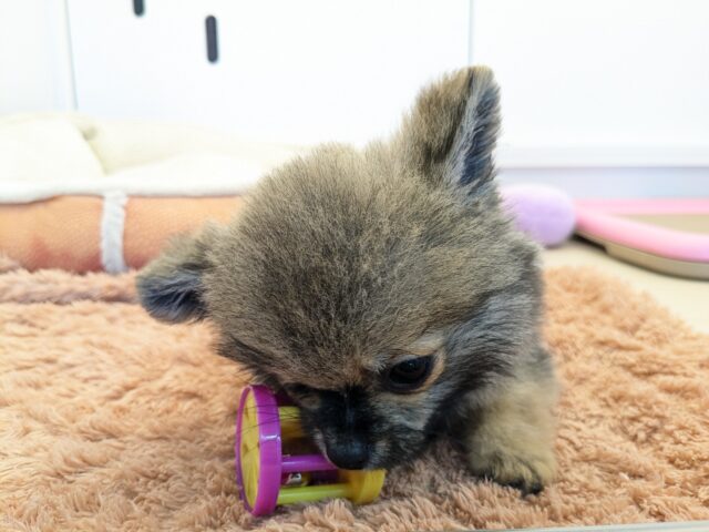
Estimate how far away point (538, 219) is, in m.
0.81
